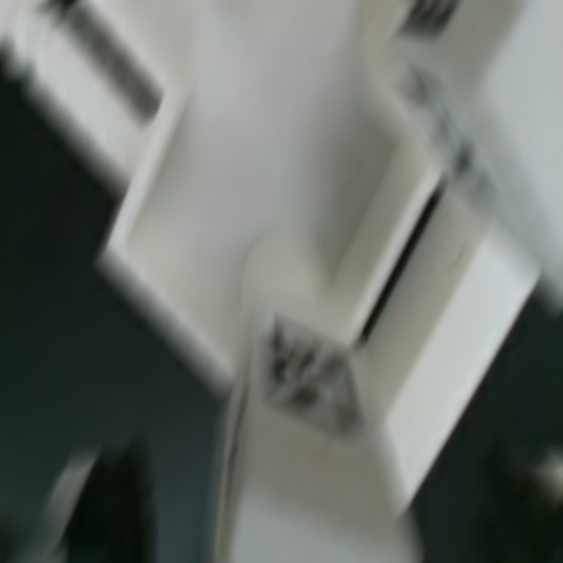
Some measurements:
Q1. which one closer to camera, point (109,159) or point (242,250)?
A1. point (109,159)

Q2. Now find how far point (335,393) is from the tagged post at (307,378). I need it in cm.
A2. 0.7

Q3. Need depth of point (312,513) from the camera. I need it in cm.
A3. 6.5

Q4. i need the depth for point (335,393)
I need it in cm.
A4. 9.1

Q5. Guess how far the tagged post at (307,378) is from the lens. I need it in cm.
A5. 9.1

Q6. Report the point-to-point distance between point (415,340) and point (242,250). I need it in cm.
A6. 6.5

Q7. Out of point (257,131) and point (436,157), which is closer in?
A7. point (436,157)

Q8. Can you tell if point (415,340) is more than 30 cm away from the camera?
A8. No.

